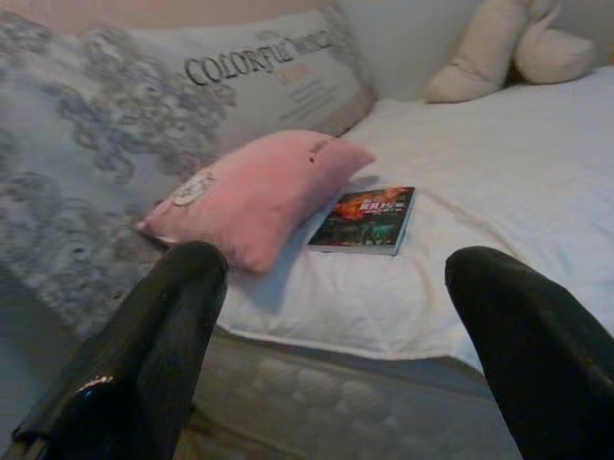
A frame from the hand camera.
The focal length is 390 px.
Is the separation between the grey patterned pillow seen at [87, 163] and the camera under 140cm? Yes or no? Yes
